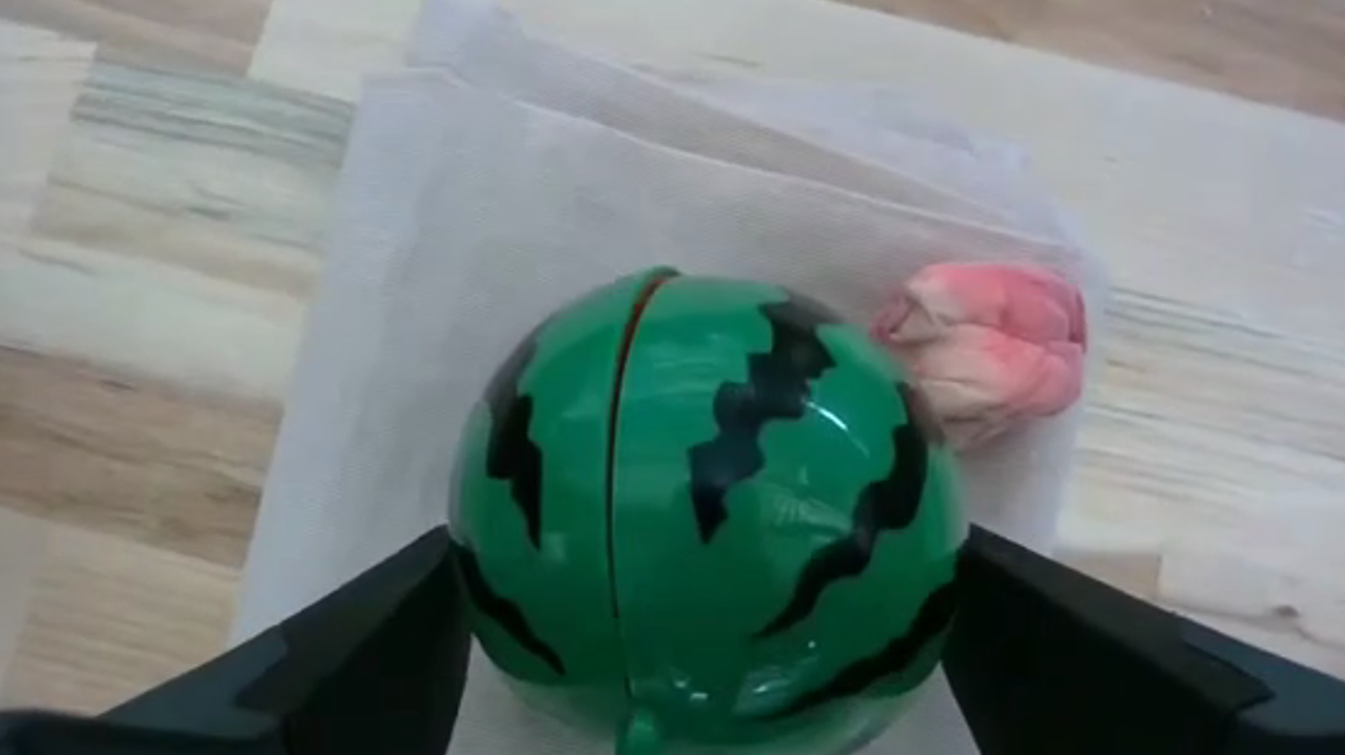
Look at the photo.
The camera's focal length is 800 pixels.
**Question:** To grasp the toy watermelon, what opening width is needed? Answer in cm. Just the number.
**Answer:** 5.9

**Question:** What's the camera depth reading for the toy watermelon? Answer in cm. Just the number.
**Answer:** 8.0

